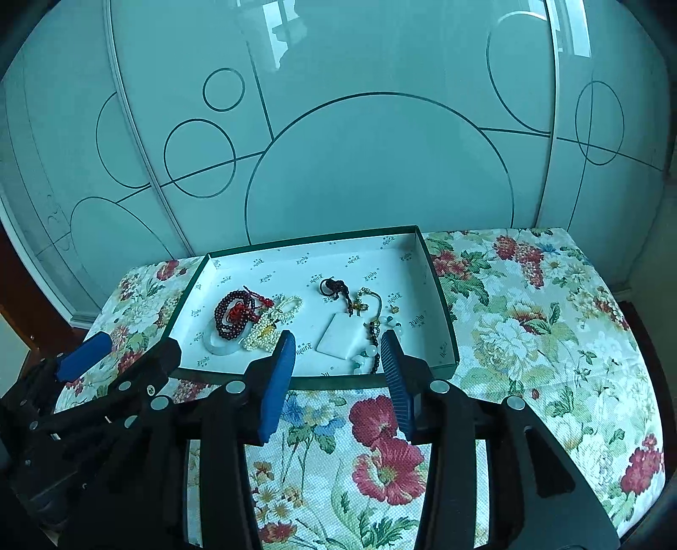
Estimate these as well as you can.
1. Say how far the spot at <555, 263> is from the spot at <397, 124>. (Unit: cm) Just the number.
31.3
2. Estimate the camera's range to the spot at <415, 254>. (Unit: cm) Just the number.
35.0
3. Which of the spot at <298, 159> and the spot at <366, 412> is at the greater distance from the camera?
spot at <298, 159>
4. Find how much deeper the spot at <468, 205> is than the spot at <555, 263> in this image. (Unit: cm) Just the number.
10.3
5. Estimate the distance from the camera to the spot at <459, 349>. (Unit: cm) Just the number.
23.7
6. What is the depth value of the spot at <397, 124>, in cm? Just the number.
31.9
